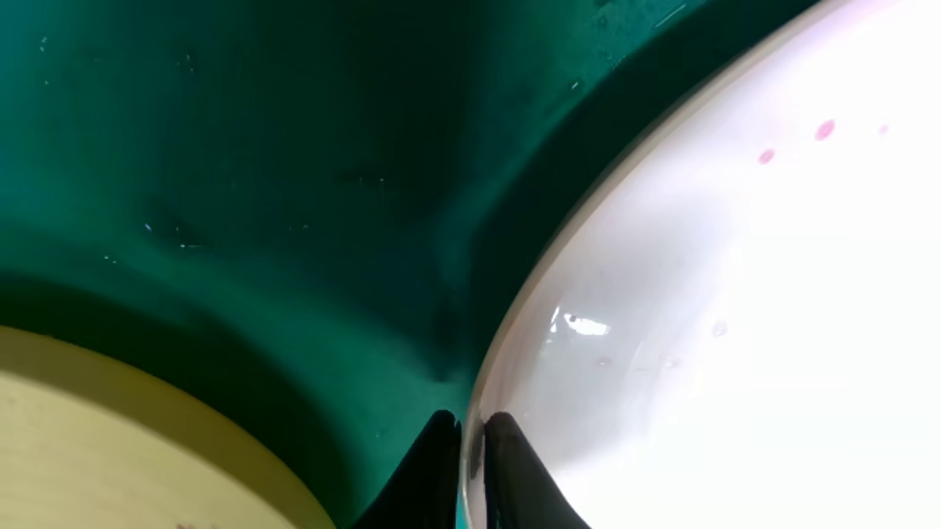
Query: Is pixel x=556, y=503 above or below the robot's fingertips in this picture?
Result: below
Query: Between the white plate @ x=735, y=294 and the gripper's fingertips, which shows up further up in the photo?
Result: the white plate @ x=735, y=294
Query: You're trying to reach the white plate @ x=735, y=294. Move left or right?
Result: right
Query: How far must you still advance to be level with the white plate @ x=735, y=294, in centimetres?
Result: 1.2
